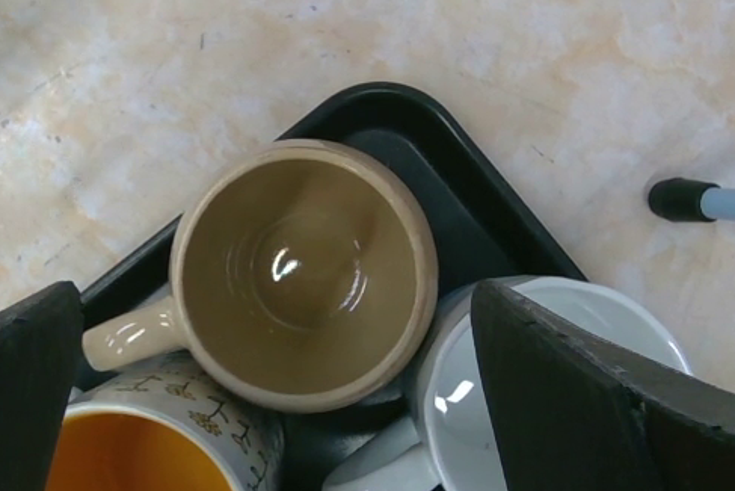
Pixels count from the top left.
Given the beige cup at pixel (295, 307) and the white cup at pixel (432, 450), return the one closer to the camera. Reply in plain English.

I'd say the white cup.

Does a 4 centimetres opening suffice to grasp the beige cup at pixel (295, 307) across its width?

No.

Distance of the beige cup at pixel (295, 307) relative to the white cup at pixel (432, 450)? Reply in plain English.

Around 10.2 centimetres.

